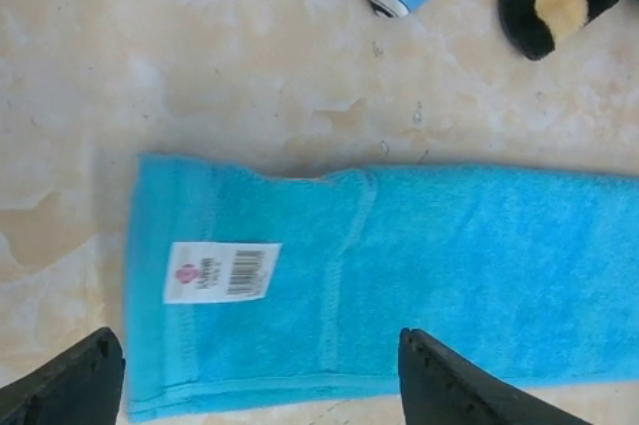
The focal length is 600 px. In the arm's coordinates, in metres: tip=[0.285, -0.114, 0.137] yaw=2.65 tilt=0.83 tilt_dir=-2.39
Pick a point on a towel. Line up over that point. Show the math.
Towel: at (587, 278)
Spot straight below the gripper: (173, 288)
Gap right in the picture ≈ 0.246 m
Gap up in the picture ≈ -0.007 m
Picture right, in the arm's axes = (cos(yaw), sin(yaw)) = (cos(2.65), sin(2.65)) = (-0.882, 0.472)
Picture up, in the arm's axes = (-sin(yaw), cos(yaw)) = (-0.472, -0.882)
Move = gap right * picture right + gap up * picture up = 0.246 * (-0.882, 0.472) + (-0.007) * (-0.472, -0.882) = (-0.214, 0.122) m
Goal = tip + move = (0.285, -0.114) + (-0.214, 0.122) = (0.071, 0.008) m
Length of the move = sqrt((-0.214)^2 + 0.122^2) = 0.246 m
Lined up to begin with (within 0.02 m)? 0.246 >= 0.02, so no
